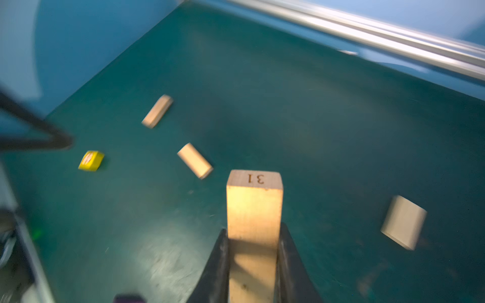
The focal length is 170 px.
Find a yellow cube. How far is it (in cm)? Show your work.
Position in the image: (93, 157)
Opposite edges: (83, 157), (99, 165)
Span in pixels = sqrt((99 - 83)^2 + (165 - 157)^2) = 18 px
Real span: about 3.8 cm
Depth = focal length * real span / span in pixels = 170 * 3.8 / 18 = 35.9 cm
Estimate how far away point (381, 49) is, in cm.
37.3
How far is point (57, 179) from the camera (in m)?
0.393
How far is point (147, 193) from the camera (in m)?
0.343
